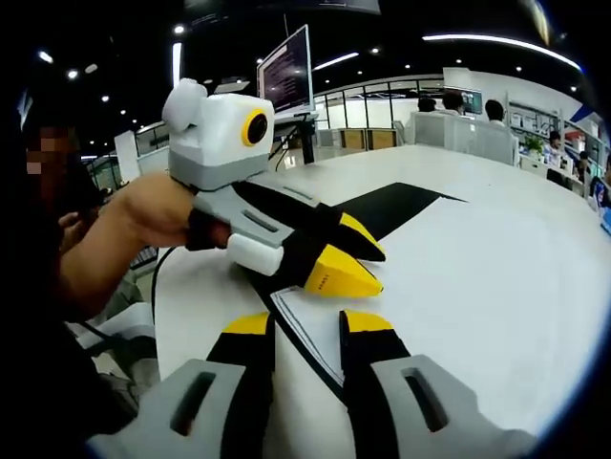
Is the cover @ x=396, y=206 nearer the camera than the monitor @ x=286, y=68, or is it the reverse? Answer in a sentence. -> When the cover @ x=396, y=206 and the monitor @ x=286, y=68 are compared by distance to the camera, the closer is the cover.
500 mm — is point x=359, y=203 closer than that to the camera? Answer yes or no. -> Yes
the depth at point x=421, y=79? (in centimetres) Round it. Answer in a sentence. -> Along the camera's viewing axis, point x=421, y=79 is 354 cm out.
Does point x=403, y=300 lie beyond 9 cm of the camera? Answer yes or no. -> Yes
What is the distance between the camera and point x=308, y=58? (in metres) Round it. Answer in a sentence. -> The distance between the lens and point x=308, y=58 is 0.34 m.
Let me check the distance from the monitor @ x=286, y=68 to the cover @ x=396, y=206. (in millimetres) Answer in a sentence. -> The monitor @ x=286, y=68 and the cover @ x=396, y=206 are 461 mm apart.
